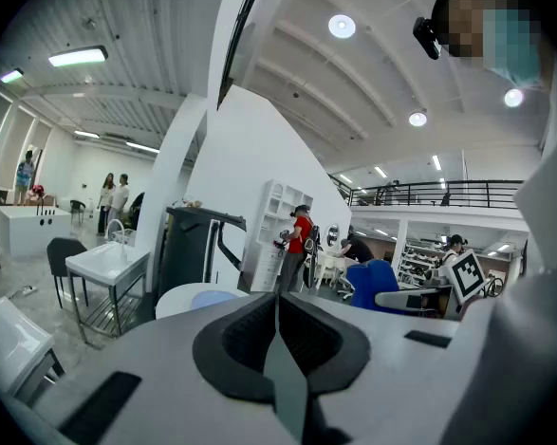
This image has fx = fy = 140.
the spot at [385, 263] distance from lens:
0.7 feet.
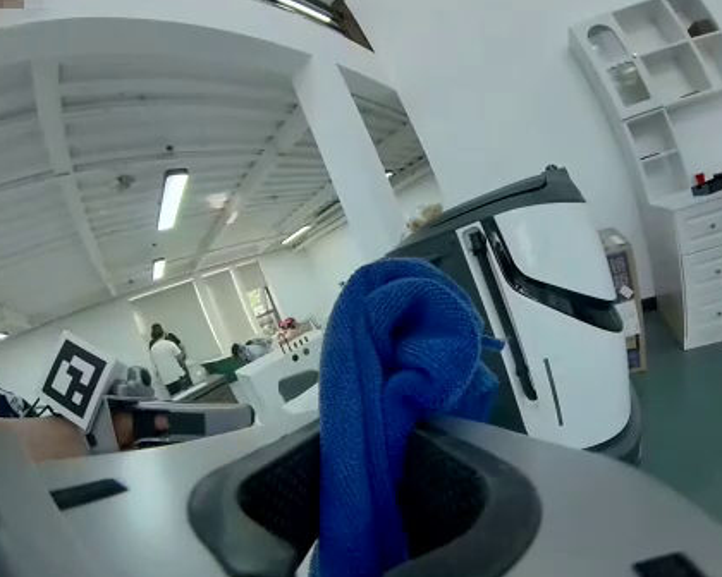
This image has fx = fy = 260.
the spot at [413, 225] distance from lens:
3.2 feet.
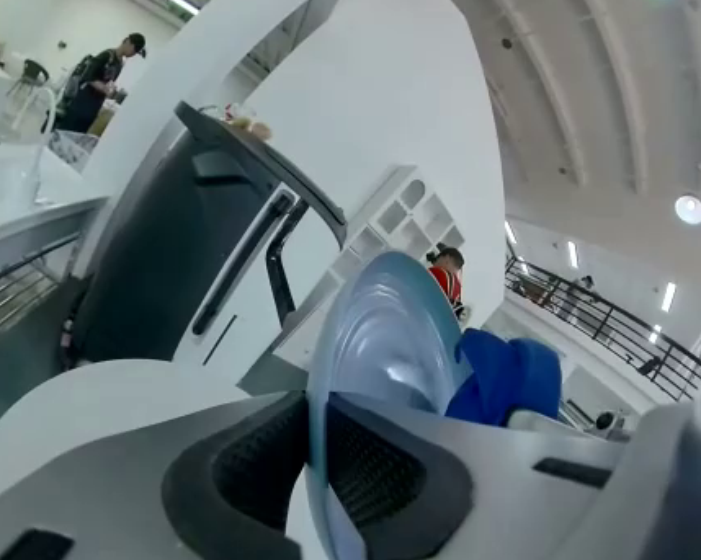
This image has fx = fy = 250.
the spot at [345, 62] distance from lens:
5.4 feet.
